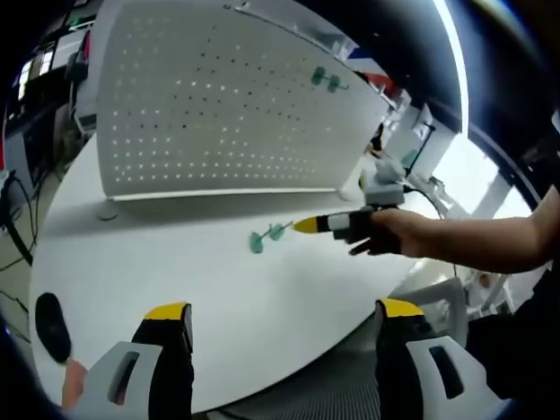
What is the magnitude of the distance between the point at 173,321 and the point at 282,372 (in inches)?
7.96

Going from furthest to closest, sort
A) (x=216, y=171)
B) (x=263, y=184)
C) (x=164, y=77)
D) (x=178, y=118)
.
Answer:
1. (x=263, y=184)
2. (x=216, y=171)
3. (x=178, y=118)
4. (x=164, y=77)

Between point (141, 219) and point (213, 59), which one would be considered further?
point (141, 219)

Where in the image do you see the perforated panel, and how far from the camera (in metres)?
(216,94), 0.266 metres

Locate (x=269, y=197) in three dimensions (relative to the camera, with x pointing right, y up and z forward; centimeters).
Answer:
(-2.6, 3.1, 48.4)

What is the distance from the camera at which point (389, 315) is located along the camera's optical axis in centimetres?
7.8

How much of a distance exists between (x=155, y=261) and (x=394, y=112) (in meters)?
5.35

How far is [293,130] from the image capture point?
39.9 cm

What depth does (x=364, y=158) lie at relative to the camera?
1449 millimetres

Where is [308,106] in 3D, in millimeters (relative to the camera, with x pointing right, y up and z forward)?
(61, 226, 369)

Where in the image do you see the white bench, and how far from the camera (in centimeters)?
(216,292), 25.0 centimeters

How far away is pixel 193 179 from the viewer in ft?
1.19

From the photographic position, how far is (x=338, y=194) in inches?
26.10

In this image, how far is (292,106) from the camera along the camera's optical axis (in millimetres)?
353

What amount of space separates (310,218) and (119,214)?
1.164ft

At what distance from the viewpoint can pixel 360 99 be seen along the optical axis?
41.4cm

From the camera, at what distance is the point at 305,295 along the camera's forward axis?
0.30 m

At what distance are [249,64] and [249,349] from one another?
17.03 inches

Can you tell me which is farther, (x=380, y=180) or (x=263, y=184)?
(x=263, y=184)
